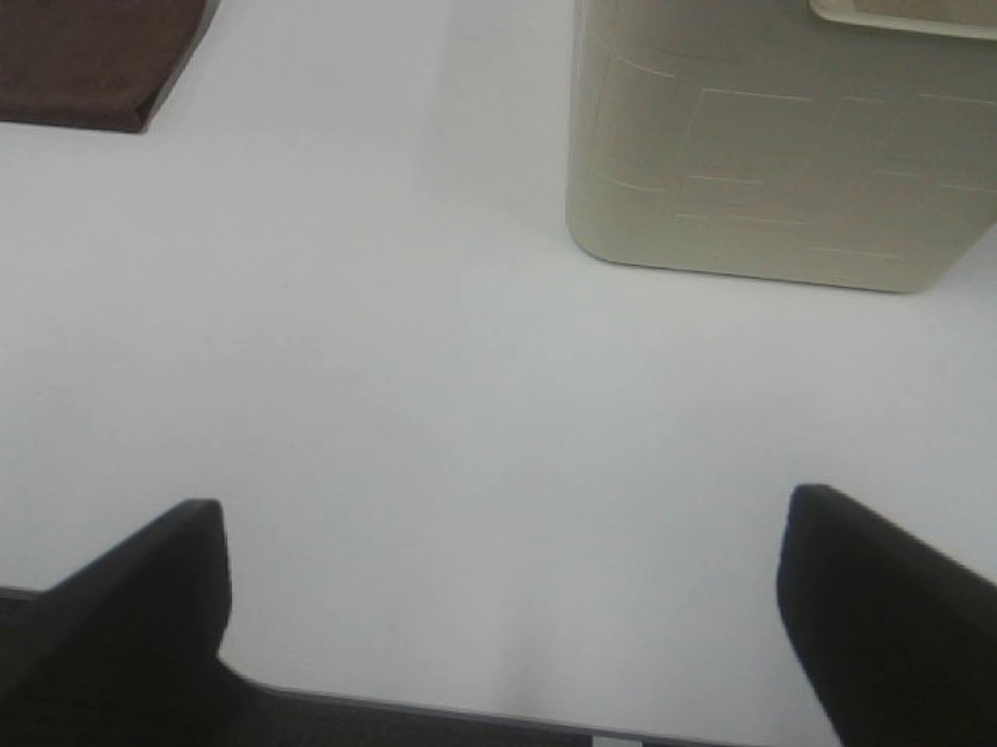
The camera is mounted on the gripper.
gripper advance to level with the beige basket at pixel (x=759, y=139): 9.5 in
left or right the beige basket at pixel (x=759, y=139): right
